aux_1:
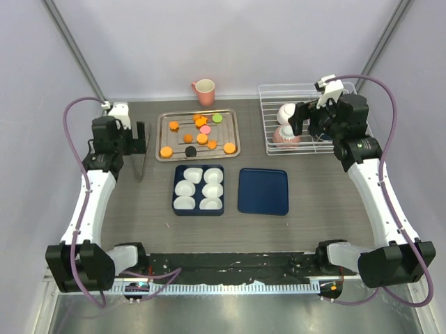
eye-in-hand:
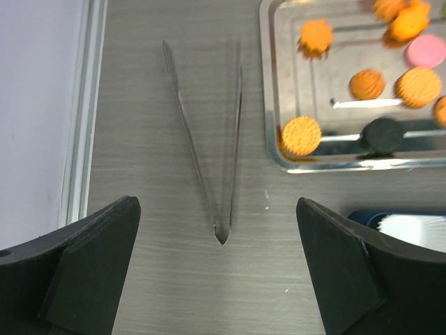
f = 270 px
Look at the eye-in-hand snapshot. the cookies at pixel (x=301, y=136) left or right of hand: right
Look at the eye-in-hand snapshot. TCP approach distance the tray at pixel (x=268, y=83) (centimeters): 23.5
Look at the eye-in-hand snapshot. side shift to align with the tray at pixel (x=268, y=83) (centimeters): right 6.5
